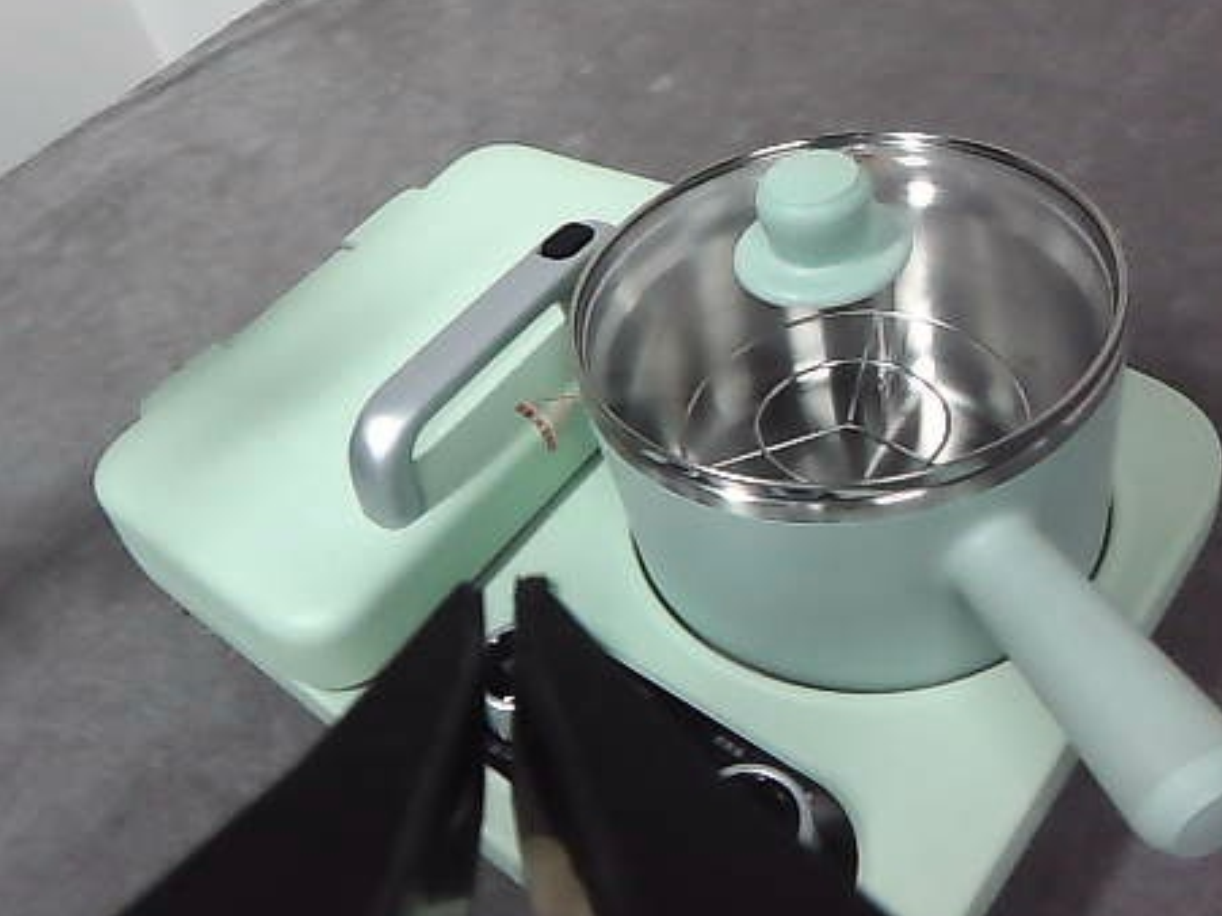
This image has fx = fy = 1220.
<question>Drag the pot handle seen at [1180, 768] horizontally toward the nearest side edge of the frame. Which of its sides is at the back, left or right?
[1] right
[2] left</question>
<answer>2</answer>
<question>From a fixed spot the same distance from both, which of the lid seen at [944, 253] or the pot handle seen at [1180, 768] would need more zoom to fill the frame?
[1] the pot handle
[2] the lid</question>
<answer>1</answer>
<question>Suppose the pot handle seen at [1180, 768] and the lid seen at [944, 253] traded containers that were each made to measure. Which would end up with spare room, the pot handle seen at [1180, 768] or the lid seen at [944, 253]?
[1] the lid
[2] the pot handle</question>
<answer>2</answer>
